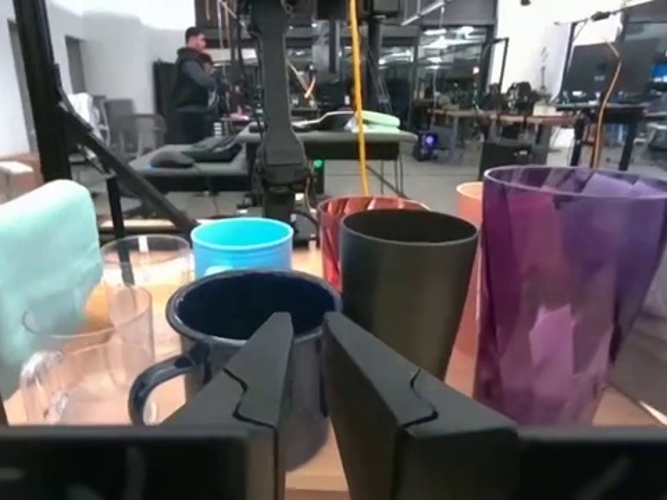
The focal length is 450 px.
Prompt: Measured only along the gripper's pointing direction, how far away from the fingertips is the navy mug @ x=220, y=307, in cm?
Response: About 17.6 cm

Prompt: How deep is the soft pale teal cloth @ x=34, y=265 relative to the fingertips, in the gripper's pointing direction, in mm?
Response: About 156 mm

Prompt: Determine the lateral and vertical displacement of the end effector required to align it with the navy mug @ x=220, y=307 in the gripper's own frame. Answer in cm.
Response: Left by 4.5 cm / down by 8.5 cm

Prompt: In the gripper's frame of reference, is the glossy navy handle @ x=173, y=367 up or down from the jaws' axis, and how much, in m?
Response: Down by 0.084 m

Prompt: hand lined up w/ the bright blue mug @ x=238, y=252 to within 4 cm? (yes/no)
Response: No

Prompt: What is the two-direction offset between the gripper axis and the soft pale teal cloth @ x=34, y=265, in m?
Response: Left by 0.155 m / down by 0.047 m

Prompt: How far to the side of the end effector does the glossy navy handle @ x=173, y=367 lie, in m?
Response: Left by 0.062 m

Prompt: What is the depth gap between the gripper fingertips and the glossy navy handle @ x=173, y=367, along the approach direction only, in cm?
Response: About 10.5 cm

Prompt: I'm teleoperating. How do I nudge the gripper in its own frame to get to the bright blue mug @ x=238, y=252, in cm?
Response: Left by 3.6 cm / down by 6.6 cm / forward by 23.1 cm

